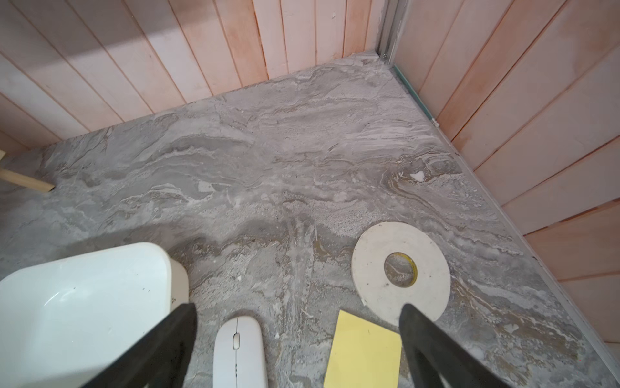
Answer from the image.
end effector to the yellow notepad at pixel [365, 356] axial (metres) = 0.084
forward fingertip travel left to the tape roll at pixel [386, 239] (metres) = 0.185
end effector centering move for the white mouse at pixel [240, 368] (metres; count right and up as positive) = [-0.066, -0.186]
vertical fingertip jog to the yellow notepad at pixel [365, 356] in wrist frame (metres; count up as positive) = -0.185
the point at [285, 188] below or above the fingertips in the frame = above
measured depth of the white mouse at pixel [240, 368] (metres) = 0.243
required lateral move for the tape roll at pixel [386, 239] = right
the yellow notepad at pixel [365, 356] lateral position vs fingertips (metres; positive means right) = 0.077
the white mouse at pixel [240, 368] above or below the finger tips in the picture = below
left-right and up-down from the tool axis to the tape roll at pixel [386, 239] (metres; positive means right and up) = [0.123, -0.105]
